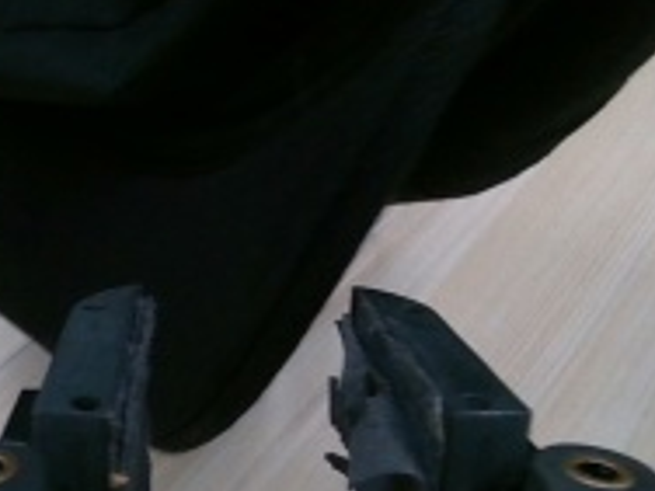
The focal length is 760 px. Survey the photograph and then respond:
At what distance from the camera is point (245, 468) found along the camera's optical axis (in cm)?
24.5

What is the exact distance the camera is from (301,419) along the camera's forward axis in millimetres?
261

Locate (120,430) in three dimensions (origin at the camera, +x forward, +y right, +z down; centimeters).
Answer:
(7.3, -2.1, 1.9)

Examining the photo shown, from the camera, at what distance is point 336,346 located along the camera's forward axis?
283 millimetres

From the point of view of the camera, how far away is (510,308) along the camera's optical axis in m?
0.31

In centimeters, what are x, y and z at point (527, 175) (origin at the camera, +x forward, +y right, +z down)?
(36.4, 8.7, -3.0)

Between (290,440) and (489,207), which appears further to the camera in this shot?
(489,207)

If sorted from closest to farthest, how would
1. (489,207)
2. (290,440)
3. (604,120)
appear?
1. (290,440)
2. (489,207)
3. (604,120)

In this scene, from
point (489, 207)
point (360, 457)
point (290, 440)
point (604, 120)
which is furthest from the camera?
point (604, 120)

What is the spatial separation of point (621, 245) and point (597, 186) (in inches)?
1.40

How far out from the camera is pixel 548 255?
330mm

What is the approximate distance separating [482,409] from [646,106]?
0.36 metres

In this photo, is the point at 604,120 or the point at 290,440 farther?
the point at 604,120

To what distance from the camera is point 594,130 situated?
39.1cm

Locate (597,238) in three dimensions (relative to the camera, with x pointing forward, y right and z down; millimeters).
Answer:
(340, 109, -2)

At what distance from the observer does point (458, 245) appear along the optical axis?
32.8 cm

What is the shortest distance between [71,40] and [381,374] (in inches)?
3.84

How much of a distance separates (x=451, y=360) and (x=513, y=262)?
24.1 cm

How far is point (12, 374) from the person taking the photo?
25.1 cm

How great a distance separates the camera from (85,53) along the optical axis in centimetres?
15.0

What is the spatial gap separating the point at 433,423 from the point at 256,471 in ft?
0.58
